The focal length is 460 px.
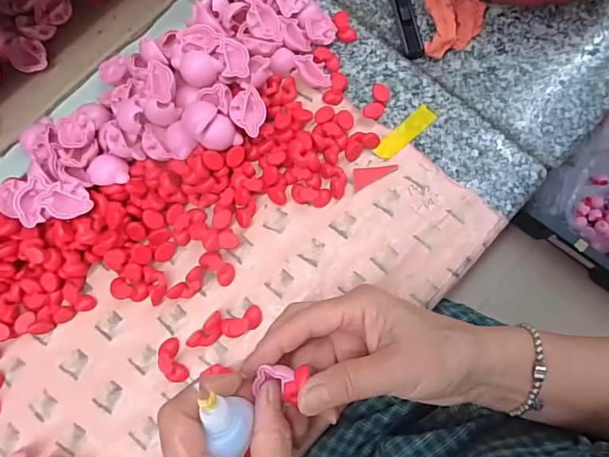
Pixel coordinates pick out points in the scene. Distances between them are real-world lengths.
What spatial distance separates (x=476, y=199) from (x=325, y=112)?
0.141 meters

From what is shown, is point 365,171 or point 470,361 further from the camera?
point 365,171

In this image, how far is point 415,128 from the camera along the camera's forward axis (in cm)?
37.8

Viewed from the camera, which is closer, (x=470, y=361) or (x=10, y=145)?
(x=470, y=361)

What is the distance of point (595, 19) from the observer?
1.276 feet

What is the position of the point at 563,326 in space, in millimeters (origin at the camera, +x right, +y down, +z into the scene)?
(606, 228, 1053)

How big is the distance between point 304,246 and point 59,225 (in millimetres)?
181

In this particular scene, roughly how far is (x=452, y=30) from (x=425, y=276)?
0.703ft

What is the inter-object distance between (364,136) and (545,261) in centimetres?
88.0

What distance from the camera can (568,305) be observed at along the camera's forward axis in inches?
41.26

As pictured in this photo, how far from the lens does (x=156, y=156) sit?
36.2 cm

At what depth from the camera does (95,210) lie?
1.189ft

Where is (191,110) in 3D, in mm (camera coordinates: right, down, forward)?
(-84, -89, 347)

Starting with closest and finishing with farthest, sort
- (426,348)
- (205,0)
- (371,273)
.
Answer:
(426,348), (371,273), (205,0)

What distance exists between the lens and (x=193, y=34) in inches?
15.00

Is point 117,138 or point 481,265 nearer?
point 117,138

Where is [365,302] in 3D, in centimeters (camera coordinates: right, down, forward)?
(3.9, 4.5, 28.8)

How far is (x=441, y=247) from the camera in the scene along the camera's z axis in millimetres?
354

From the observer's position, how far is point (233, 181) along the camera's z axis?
1.226ft

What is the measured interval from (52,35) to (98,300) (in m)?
0.237

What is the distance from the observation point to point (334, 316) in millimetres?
288

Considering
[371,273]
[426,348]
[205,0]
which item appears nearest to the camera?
[426,348]

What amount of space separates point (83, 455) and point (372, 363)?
0.229 meters
